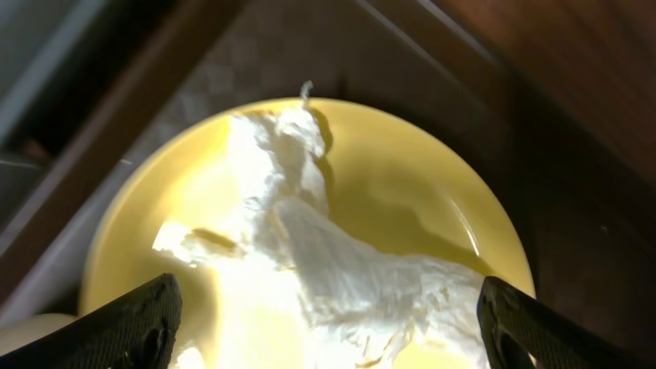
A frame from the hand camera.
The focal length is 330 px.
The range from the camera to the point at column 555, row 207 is 6 in.
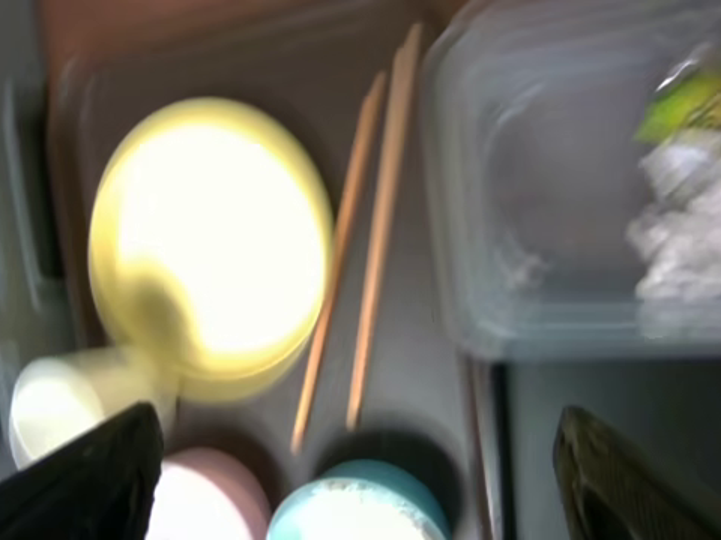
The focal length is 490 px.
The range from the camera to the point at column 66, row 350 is 15 in.
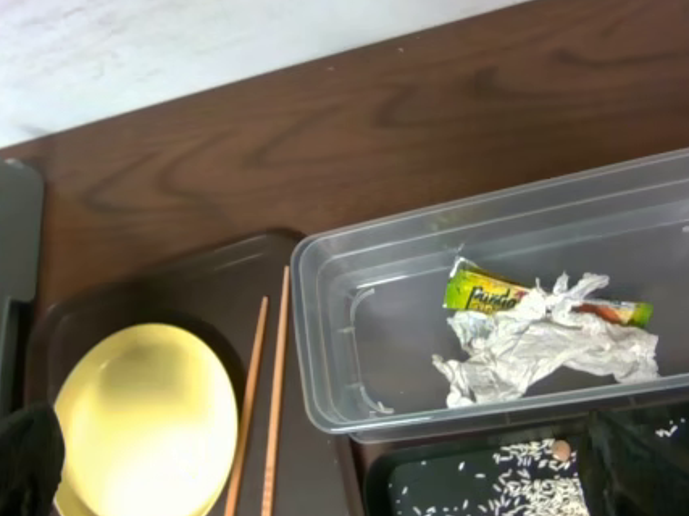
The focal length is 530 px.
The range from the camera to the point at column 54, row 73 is 21 in.
